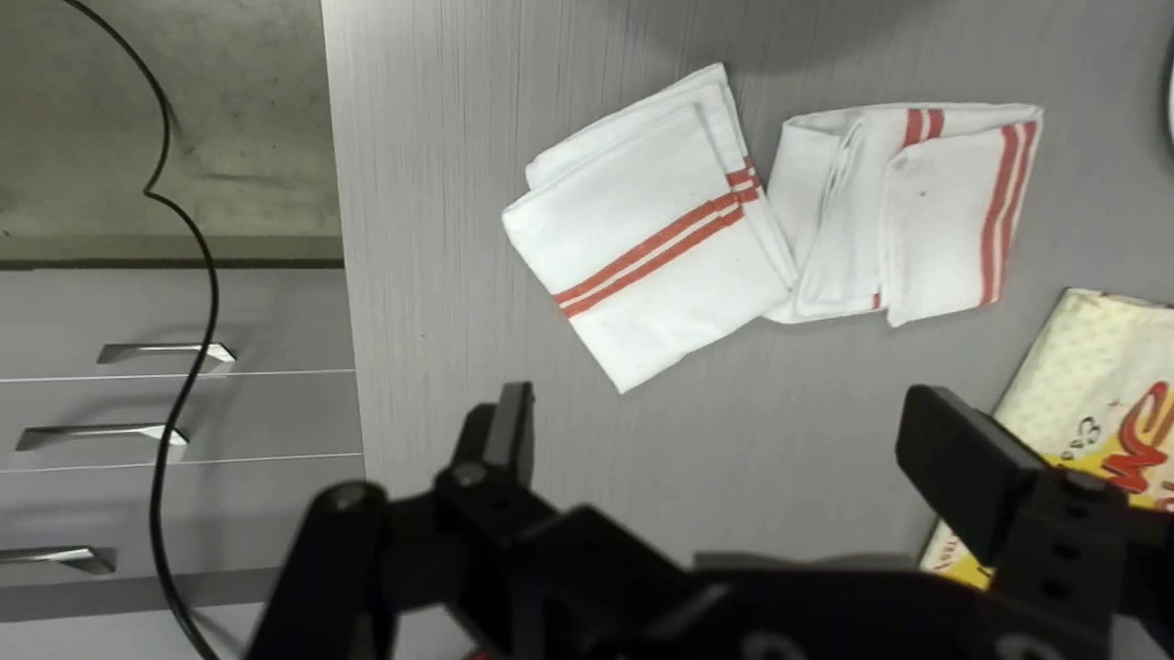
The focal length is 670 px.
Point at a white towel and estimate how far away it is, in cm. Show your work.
Pixel: (634, 239)
Opposite edges: (594, 157), (698, 348)
Size in pixels = sqrt((698 - 594)^2 + (348 - 157)^2) = 217 px
True size ≈ 15.8 cm
Distance = focal length * true size / size in pixels = 670 * 15.8 / 217 = 48.8 cm
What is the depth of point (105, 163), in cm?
118.9
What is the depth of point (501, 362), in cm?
49.6
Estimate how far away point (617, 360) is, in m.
0.49
